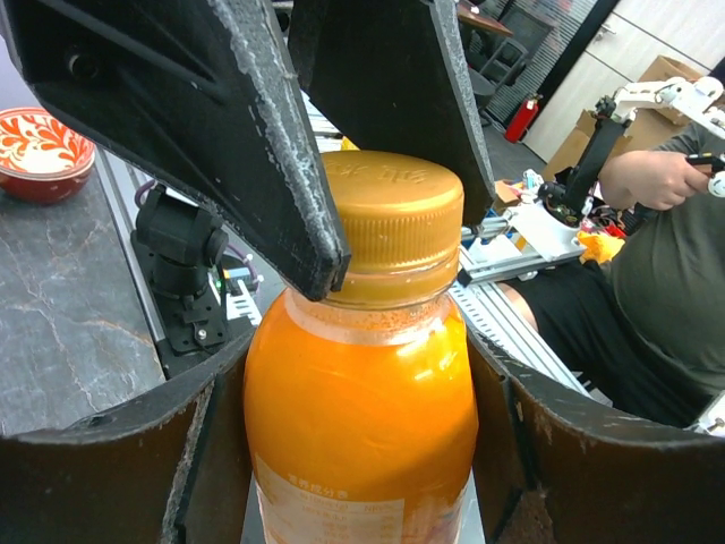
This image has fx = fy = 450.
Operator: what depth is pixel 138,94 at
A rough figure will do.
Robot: 9 centimeters
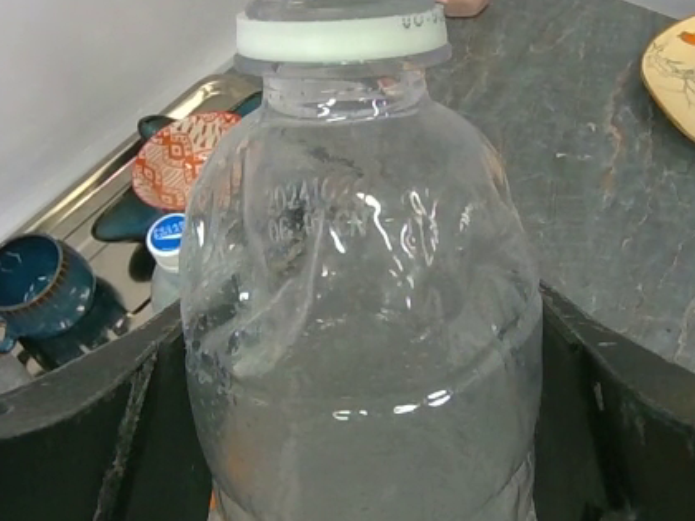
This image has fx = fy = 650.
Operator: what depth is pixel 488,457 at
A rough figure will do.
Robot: 9 centimeters
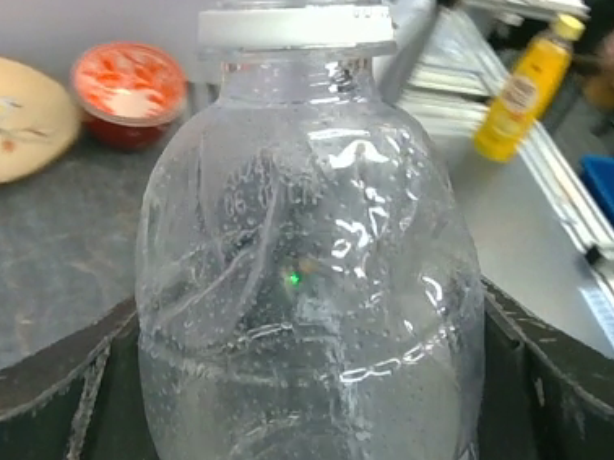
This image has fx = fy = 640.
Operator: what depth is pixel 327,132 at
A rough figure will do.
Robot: 10 centimeters
